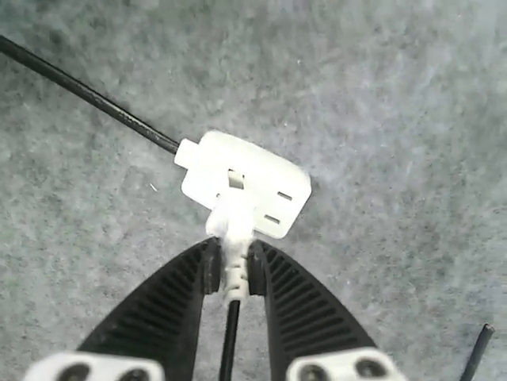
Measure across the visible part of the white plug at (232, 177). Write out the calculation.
Real span ~ 5.7 cm
Opposite edges: (177, 152), (301, 208)
Span in pixels = sqrt((301 - 177)**2 + (208 - 152)**2) = 136 px
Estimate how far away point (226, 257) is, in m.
0.13
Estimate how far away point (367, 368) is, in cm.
7.4
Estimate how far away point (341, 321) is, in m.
0.09
